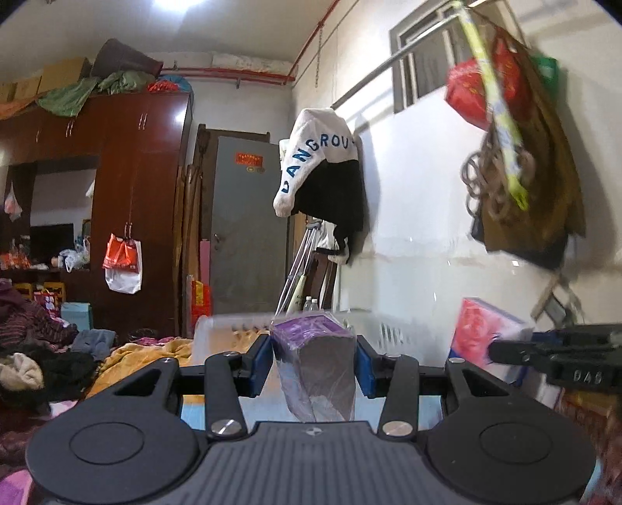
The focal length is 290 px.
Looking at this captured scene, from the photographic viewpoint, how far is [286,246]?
2.867 m

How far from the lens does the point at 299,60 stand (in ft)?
7.628

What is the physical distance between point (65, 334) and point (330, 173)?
1.583 metres

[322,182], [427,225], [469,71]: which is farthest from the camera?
[322,182]

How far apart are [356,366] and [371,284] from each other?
1.320m

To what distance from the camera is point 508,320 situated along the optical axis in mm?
202

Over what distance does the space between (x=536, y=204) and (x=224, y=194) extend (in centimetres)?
256.7

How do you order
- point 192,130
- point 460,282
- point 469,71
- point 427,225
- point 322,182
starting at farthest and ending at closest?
1. point 192,130
2. point 322,182
3. point 427,225
4. point 460,282
5. point 469,71

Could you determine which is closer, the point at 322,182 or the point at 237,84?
the point at 322,182

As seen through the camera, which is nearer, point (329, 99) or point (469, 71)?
point (469, 71)

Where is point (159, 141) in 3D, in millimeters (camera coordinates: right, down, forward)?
(-1273, -1128, 2013)

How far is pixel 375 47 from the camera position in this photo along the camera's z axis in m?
1.255

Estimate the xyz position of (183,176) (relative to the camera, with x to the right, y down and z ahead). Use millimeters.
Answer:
(-1164, -900, 2361)

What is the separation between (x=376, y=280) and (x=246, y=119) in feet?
7.775

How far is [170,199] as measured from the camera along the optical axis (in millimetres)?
2127

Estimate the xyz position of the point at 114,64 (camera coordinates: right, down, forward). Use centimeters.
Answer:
(-186.4, -200.3, 169.1)

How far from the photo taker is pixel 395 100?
1.161m

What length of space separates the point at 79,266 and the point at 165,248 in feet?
2.790

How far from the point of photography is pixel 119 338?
2022 millimetres

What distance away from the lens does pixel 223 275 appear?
2.653m

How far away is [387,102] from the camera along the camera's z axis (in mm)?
1220

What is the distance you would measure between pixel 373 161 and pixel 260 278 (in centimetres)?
174.0

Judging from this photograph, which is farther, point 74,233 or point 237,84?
point 237,84
